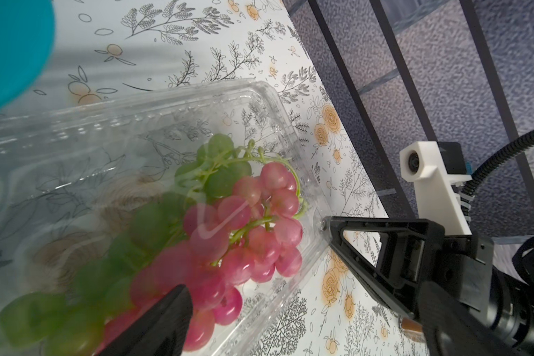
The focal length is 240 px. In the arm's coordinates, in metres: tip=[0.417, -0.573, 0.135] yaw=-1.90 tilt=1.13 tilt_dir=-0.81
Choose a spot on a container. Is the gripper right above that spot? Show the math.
Container: pixel (64, 172)
Going straight down, the gripper lands at: (232, 291)
Offset right in the image ≈ -0.085 m
Offset up in the image ≈ 0.055 m
Image right, in the arm's axes = (cos(yaw), sin(yaw)) = (cos(-1.90), sin(-1.90)) = (-0.323, -0.946)
Image up, in the arm's axes = (-sin(yaw), cos(yaw)) = (0.946, -0.323)
Move = offset right · image right + offset up · image up = -0.085 · (-0.323, -0.946) + 0.055 · (0.946, -0.323) = (0.079, 0.063) m
Target = tip + move = (0.417, -0.573) + (0.079, 0.063) = (0.496, -0.510) m
Length of the move = √(0.079² + 0.063²) = 0.101 m
Lined up (within 0.02 m)? 0.101 ≥ 0.02, so no
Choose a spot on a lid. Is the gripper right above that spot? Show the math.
Lid: pixel (115, 195)
Going straight down, the gripper lands at: (232, 291)
Offset right in the image ≈ -0.060 m
Offset up in the image ≈ 0.049 m
Image right, in the arm's axes = (cos(yaw), sin(yaw)) = (cos(-1.90), sin(-1.90)) = (-0.323, -0.946)
Image up, in the arm's axes = (-sin(yaw), cos(yaw)) = (0.946, -0.323)
Move = offset right · image right + offset up · image up = -0.060 · (-0.323, -0.946) + 0.049 · (0.946, -0.323) = (0.066, 0.041) m
Target = tip + move = (0.417, -0.573) + (0.066, 0.041) = (0.483, -0.532) m
Length of the move = √(0.066² + 0.041²) = 0.078 m
Lined up (within 0.02 m)? 0.078 ≥ 0.02, so no
